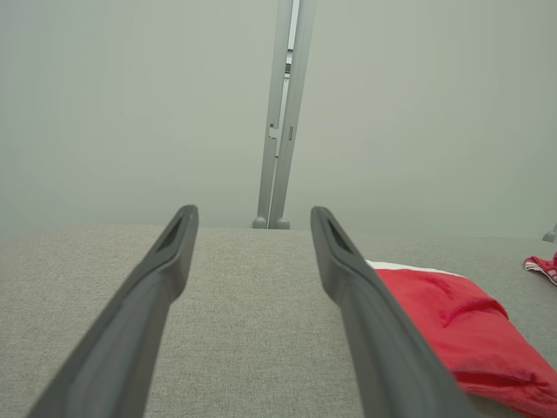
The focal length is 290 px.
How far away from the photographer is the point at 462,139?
0.82 meters

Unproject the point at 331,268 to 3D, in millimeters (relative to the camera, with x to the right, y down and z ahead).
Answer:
(16, 18, 88)

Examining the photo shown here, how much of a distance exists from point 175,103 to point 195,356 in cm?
58.1

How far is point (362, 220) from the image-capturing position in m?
0.88

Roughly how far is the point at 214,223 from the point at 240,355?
568 millimetres

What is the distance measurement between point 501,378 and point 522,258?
0.38m

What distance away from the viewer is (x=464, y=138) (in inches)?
32.33

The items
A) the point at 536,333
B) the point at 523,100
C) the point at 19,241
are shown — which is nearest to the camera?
the point at 536,333

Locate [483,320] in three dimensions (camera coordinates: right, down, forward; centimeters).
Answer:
(19.7, 10.7, 29.3)

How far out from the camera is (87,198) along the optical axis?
698 mm

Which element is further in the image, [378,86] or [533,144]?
[533,144]

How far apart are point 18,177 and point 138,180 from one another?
310 millimetres

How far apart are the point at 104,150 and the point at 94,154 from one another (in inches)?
1.06

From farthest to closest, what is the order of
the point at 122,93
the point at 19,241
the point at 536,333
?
1. the point at 122,93
2. the point at 19,241
3. the point at 536,333

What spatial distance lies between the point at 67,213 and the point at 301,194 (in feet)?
2.14

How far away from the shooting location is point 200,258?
1.249ft

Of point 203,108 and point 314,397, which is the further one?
point 203,108

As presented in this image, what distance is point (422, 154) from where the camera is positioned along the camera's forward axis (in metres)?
0.82

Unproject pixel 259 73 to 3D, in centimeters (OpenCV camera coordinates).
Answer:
(-4.6, -32.1, 65.6)

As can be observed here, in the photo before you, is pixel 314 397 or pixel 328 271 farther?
pixel 314 397

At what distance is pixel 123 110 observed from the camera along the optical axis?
0.63 metres

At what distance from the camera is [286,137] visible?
0.73m

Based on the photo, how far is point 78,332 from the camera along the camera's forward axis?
248 mm
